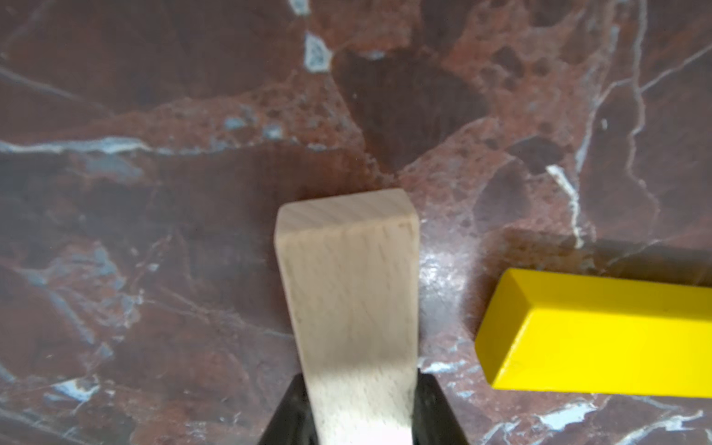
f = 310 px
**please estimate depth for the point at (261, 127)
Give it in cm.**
Roughly 6.6 centimetres from the viewpoint.

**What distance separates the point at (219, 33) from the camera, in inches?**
The point at (219, 33) sits about 2.3 inches away.

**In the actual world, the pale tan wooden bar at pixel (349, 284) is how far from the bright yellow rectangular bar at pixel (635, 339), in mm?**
Approximately 77 millimetres.

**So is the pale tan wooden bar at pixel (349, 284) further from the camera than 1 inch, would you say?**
yes

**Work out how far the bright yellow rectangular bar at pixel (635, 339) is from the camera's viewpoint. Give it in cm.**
7.9 centimetres.

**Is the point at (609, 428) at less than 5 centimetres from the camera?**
no

